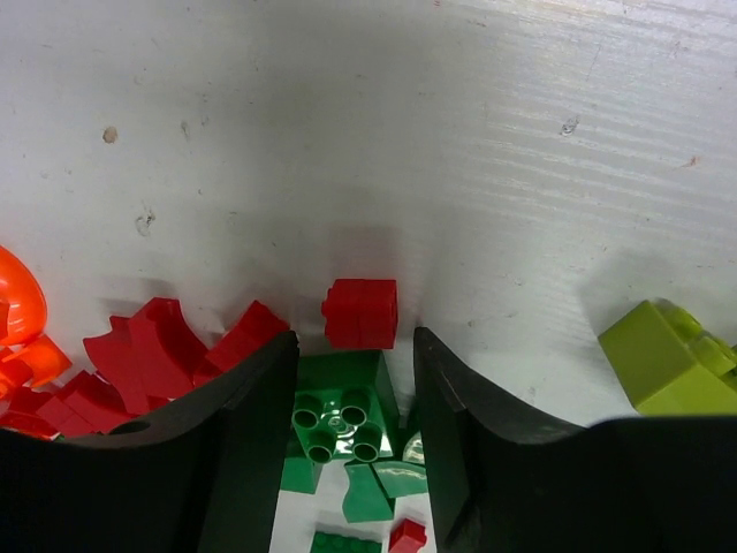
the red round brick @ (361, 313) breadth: 2.2 cm
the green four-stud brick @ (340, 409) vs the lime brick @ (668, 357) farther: the green four-stud brick
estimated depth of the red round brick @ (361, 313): 13.2 cm
